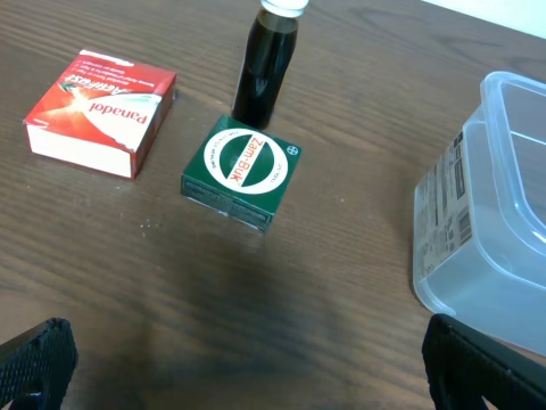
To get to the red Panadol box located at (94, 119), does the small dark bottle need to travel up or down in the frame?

down

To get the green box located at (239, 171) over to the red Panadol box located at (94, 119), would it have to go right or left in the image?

left

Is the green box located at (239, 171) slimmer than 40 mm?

nope

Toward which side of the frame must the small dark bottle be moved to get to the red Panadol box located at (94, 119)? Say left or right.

left

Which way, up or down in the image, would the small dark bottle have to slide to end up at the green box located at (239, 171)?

down

